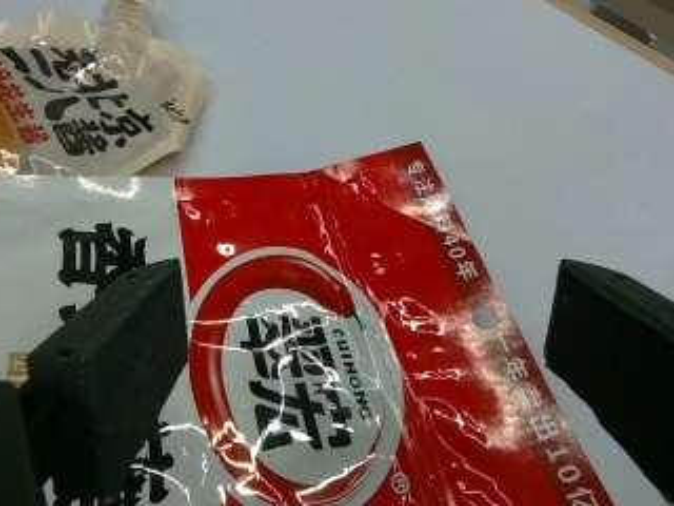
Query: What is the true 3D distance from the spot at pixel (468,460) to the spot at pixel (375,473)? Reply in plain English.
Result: Between the spot at pixel (468,460) and the spot at pixel (375,473), the distance is 27 millimetres.
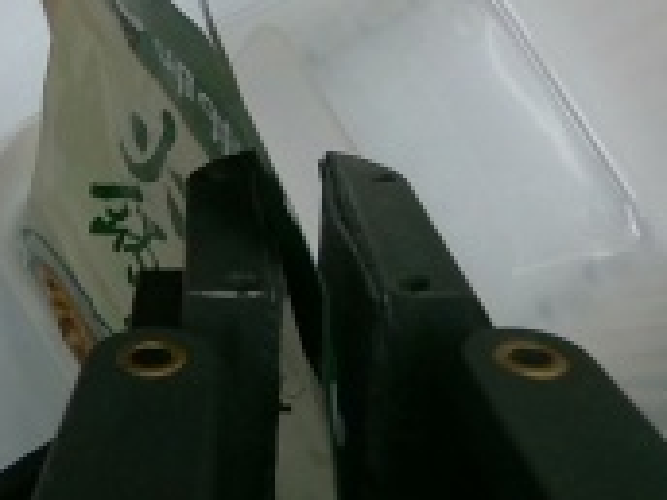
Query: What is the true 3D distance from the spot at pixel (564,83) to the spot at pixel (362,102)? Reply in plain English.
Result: Between the spot at pixel (564,83) and the spot at pixel (362,102), the distance is 84 millimetres.
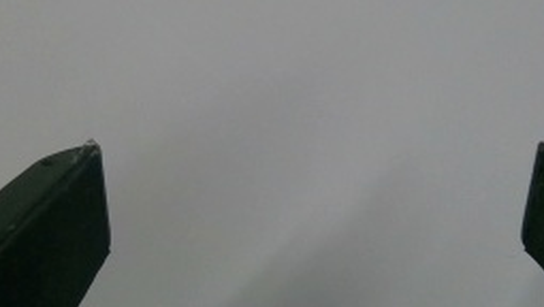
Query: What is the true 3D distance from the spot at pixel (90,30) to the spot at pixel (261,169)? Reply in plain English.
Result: Between the spot at pixel (90,30) and the spot at pixel (261,169), the distance is 123 millimetres.
